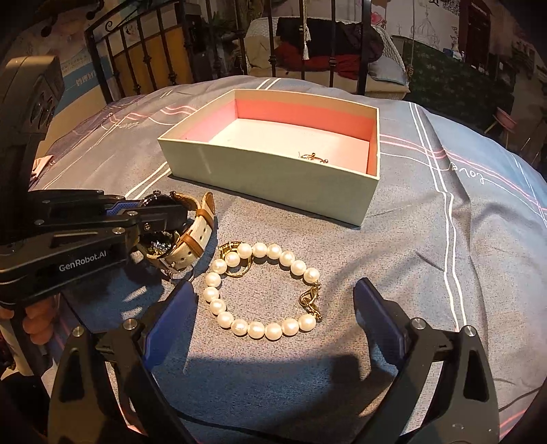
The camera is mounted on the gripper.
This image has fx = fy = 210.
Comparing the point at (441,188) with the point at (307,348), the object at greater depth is the point at (441,188).
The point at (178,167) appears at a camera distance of 0.192 metres.
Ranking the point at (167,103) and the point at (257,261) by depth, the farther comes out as the point at (167,103).
